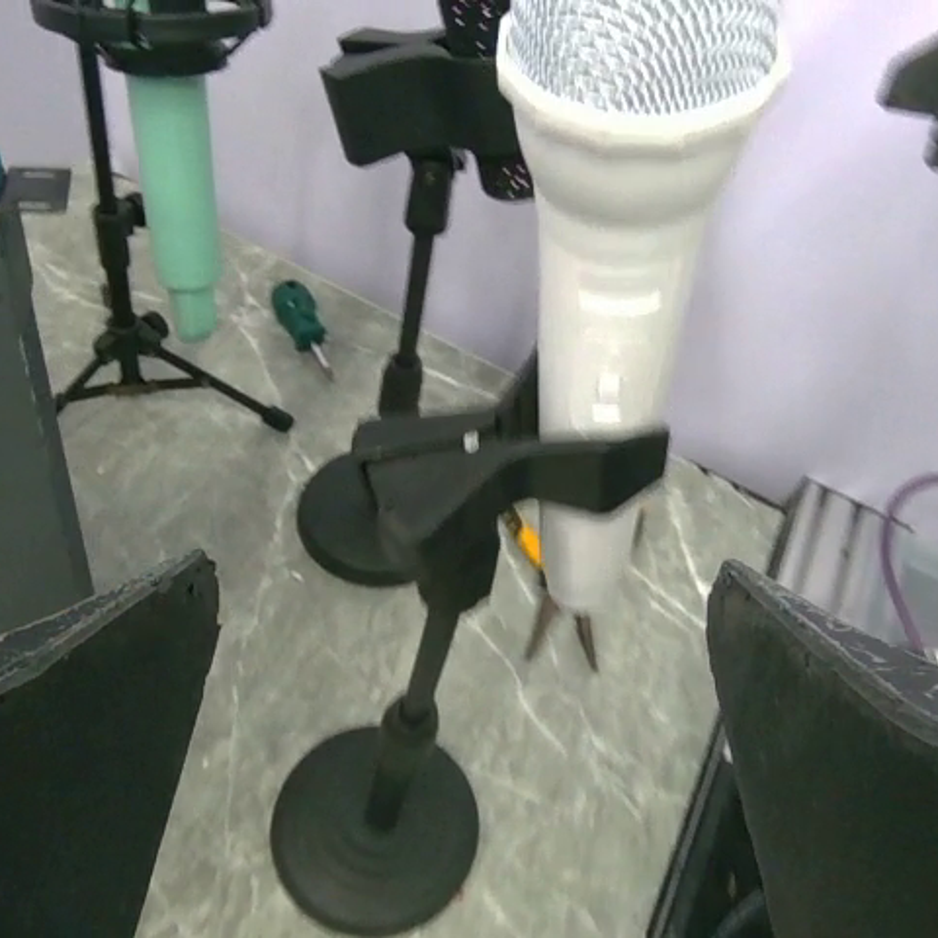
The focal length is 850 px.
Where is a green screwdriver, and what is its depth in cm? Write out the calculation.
Position in the image: (294, 301)
Endpoints: (282, 282), (330, 378)
Apparent span = √((330 - 282)² + (378 - 282)²) = 107 px
Physical span ≈ 8.8 cm
Depth = focal length × physical span / apparent span = 850 × 8.8 / 107 = 69.9 cm
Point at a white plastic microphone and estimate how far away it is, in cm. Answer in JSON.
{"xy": [639, 79], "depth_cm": 13.8}
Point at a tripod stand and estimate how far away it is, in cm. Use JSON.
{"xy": [149, 47], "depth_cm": 33.2}
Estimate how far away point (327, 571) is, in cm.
54.9
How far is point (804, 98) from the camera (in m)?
0.517
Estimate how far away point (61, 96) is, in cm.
72.8
